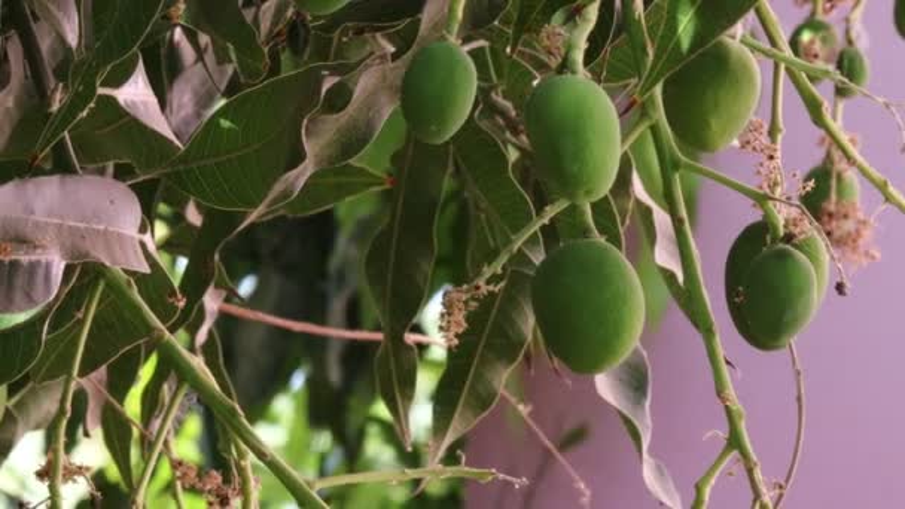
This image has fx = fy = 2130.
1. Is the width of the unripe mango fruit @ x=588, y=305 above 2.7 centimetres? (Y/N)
Y
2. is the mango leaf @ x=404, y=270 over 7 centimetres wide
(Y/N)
N
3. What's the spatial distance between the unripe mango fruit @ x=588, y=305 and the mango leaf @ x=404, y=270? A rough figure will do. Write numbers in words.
twenty-seven centimetres
